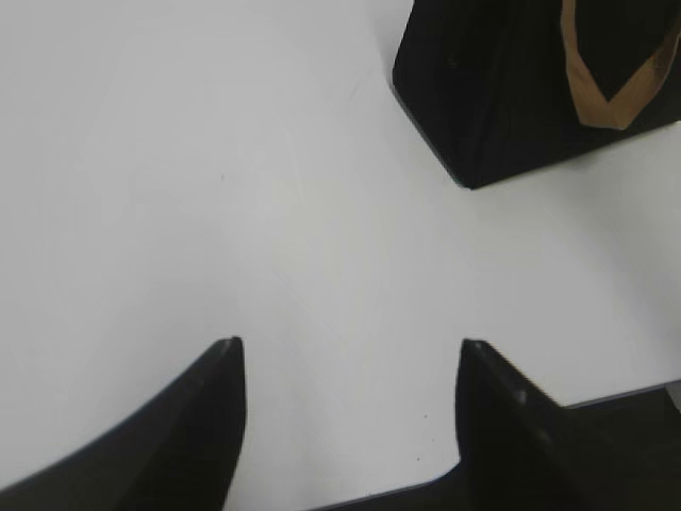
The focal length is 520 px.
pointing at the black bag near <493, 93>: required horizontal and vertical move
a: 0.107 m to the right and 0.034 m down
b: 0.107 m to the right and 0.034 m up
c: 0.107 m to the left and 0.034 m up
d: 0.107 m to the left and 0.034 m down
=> b
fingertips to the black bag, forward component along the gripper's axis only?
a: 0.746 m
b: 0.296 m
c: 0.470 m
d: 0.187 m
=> b
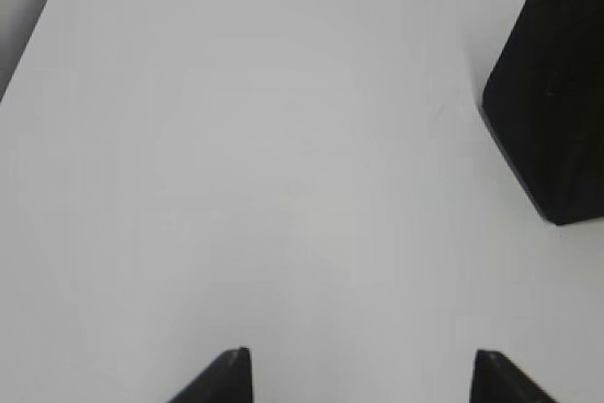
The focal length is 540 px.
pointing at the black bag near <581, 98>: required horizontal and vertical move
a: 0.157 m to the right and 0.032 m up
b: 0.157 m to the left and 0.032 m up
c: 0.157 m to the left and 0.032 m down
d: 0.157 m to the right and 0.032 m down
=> a
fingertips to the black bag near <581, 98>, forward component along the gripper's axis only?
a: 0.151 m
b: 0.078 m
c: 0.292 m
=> c
